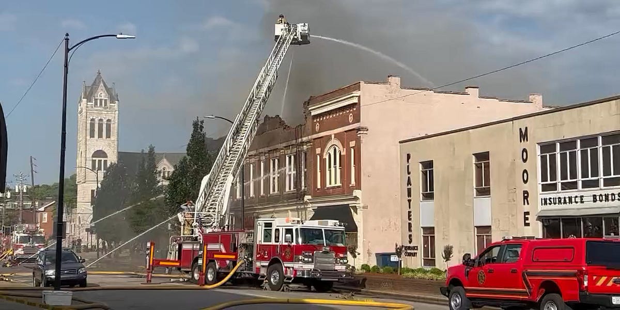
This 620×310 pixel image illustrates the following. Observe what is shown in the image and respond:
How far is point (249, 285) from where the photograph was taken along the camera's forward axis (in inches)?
1267

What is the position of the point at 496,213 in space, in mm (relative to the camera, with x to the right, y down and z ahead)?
(7354, 2289, 31125)

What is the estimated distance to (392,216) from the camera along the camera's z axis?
41500mm

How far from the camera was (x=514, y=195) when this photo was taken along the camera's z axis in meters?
30.3

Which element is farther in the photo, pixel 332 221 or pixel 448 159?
pixel 448 159

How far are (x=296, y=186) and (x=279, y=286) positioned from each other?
19851 mm

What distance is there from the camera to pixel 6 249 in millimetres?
71062

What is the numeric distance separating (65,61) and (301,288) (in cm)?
1344

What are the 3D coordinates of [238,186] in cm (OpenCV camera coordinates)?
(-513, 229, 5703)

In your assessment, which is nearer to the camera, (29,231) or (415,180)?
(415,180)

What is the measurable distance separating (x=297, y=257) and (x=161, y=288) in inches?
189

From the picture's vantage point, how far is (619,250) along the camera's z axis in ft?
52.7

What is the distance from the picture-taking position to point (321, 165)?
44625 millimetres

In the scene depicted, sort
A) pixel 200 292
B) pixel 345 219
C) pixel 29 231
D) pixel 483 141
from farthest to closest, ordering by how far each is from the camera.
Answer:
pixel 29 231 → pixel 345 219 → pixel 483 141 → pixel 200 292

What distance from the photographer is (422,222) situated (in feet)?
118

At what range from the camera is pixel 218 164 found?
37.4 metres

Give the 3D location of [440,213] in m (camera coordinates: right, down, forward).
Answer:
(5.71, 2.55, 34.62)

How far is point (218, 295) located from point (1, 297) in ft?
20.9

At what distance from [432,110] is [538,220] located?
14.8m

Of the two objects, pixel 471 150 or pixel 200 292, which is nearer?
pixel 200 292

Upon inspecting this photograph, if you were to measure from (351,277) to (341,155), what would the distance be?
50.3ft

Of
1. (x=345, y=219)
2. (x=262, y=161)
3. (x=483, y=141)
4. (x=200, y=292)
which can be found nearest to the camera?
(x=200, y=292)

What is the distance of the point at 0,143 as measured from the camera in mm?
12789
